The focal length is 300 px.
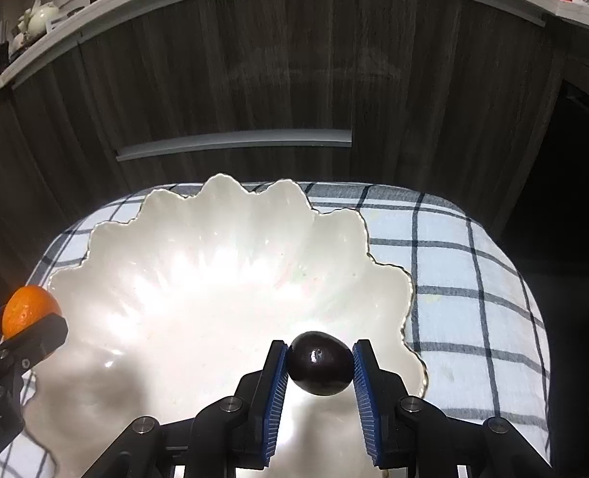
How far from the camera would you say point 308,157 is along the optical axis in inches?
24.13

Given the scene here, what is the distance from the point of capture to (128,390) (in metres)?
0.185

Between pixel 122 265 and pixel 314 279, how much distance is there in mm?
174

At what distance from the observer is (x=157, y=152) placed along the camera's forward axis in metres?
0.637

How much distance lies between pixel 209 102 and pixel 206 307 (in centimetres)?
46.7

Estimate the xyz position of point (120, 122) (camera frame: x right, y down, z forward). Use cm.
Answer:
(-41.9, -28.9, 58.2)

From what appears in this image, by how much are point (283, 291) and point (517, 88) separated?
57.8 cm

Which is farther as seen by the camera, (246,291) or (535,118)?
(535,118)

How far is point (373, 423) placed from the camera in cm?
6.4

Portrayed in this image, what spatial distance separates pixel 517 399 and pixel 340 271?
0.565ft

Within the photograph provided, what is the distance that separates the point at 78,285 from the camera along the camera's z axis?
0.208 meters

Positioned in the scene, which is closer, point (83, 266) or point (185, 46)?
point (83, 266)

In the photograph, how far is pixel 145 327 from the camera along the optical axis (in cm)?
22.6

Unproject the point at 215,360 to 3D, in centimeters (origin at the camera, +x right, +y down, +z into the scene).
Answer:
(-6.2, 9.0, 20.6)

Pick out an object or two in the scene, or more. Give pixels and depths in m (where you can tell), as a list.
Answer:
- dark purple plum (319, 362): 0.105 m
- mandarin (28, 308)

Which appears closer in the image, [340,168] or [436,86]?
[436,86]

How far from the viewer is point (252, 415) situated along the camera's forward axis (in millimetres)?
68

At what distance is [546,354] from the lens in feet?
0.571
